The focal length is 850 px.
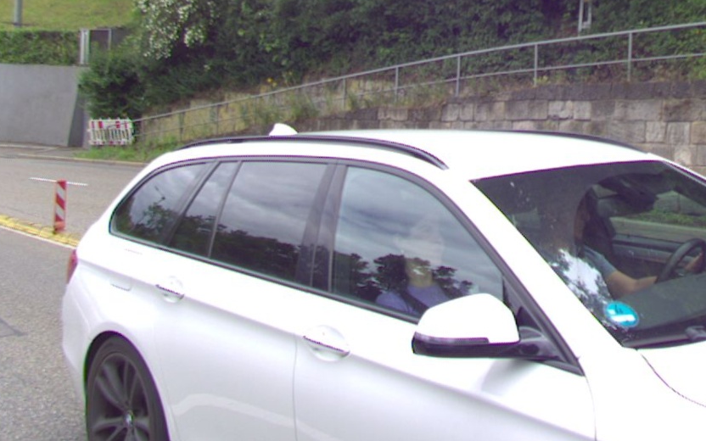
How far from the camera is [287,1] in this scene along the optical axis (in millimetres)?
22190

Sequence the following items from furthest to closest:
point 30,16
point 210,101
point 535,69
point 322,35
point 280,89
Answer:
point 30,16 > point 210,101 > point 280,89 > point 322,35 > point 535,69

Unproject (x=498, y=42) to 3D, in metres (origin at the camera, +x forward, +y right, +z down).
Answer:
(16.76, 2.96, -3.49)

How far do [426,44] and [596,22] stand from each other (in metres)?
5.17

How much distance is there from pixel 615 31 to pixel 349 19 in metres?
7.91

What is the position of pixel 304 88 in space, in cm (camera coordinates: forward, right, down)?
(2042, -112, -307)

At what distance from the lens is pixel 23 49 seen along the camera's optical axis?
35.9 metres

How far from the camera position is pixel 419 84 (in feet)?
61.0

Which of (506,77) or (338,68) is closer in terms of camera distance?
(506,77)

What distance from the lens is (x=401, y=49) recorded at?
19429 mm

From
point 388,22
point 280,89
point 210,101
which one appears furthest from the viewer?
point 210,101

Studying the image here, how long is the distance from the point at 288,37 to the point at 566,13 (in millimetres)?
8743

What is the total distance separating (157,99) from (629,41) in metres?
18.6

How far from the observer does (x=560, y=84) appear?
43.9 ft

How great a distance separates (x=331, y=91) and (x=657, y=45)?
996 cm

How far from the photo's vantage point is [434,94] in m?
15.7

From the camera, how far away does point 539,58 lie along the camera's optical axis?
51.5 feet

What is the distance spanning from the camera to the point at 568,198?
146 inches

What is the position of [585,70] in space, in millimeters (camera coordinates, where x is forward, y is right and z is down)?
(14669, 4182, -2590)

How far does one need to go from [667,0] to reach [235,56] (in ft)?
49.0

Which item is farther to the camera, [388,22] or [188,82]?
[188,82]

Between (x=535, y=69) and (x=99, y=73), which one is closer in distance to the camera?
(x=535, y=69)

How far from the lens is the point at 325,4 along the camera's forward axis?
20.7 m
